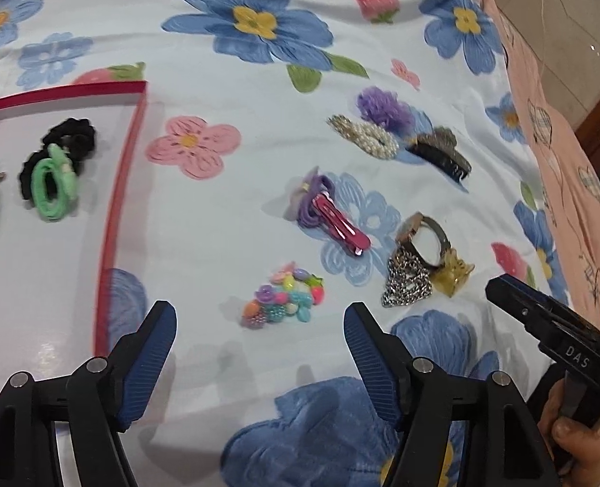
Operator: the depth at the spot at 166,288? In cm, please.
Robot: Roughly 17.0 cm from the viewpoint.
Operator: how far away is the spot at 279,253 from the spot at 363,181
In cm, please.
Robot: Around 12.5 cm, point to point.
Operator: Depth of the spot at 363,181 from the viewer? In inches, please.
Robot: 11.1 in from the camera.
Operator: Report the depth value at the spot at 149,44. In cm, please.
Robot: About 27.1 cm.
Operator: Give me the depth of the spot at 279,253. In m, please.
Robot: I'd say 0.213 m.
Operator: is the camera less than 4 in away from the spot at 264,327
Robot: No.
